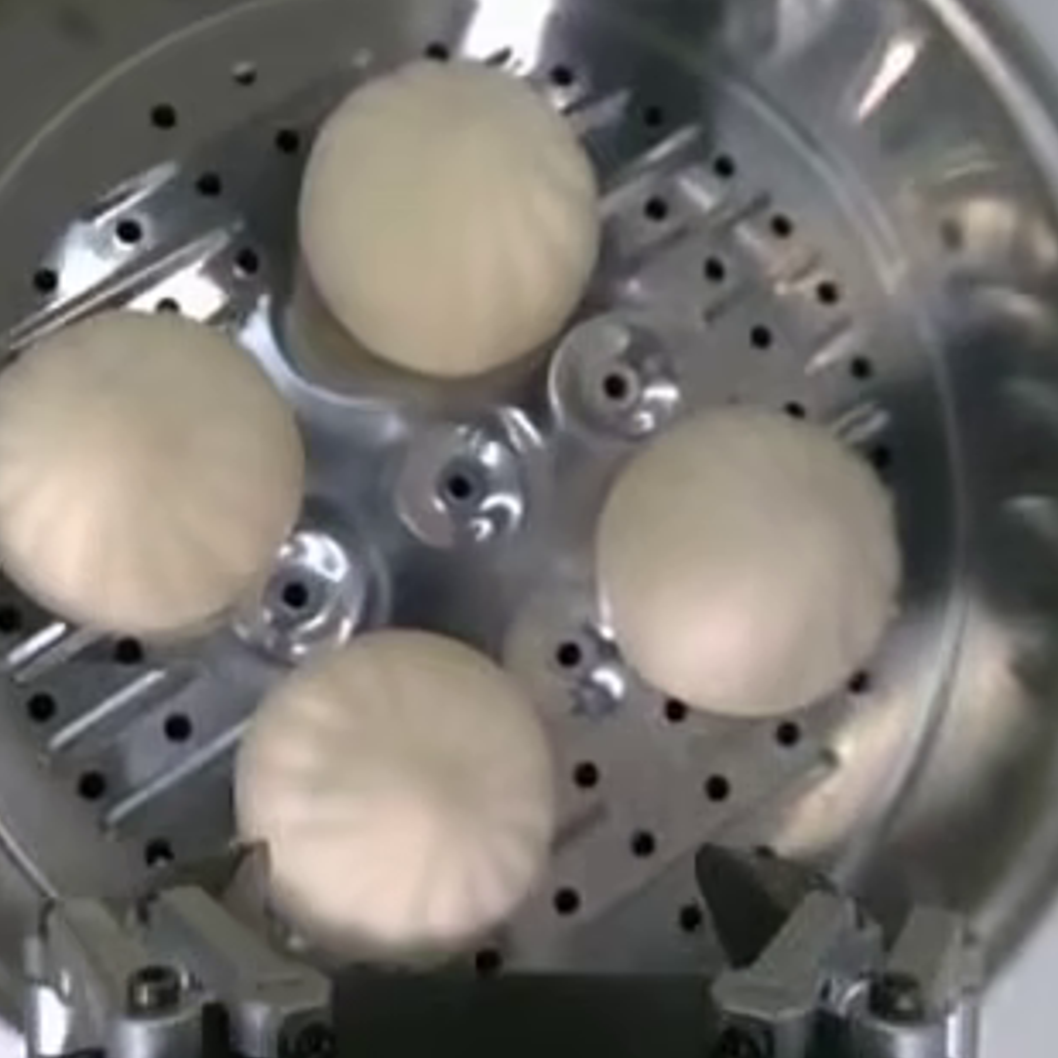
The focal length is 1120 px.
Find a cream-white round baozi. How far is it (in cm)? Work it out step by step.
Pixel: (446, 190)
Opposite edges: (381, 81), (517, 353)
Size in the image = √((517 - 381)² + (353 - 81)²) = 304 px
Real size ≈ 7.2 cm
Depth = focal length × real size / size in the image = 1120 × 7.2 / 304 = 26.5 cm
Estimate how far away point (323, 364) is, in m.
0.295
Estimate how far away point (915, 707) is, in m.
0.296
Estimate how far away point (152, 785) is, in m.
0.279
